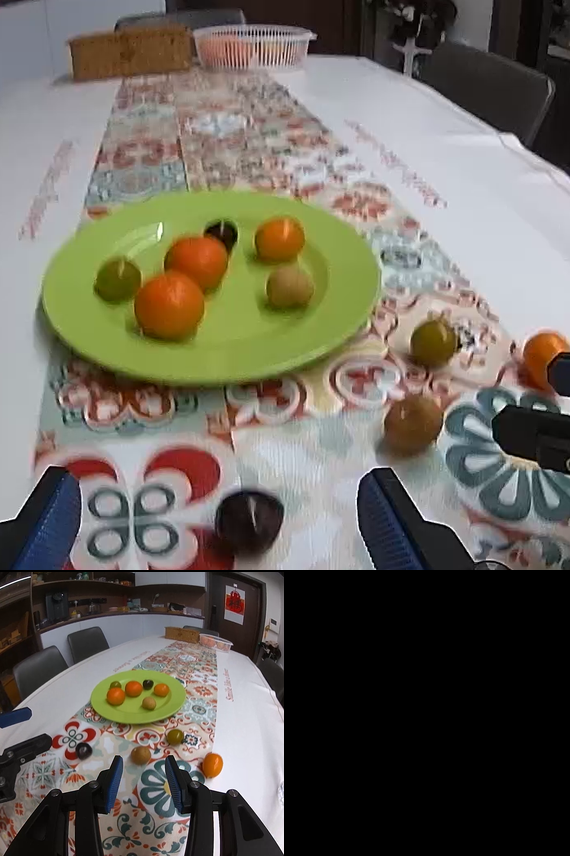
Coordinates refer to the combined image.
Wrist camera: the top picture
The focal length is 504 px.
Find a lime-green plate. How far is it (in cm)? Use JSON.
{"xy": [226, 355], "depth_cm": 26.8}
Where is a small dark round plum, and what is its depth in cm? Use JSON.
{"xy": [248, 520], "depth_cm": 18.6}
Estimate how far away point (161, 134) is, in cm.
60.0
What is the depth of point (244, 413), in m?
0.255
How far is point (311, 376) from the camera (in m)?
0.271
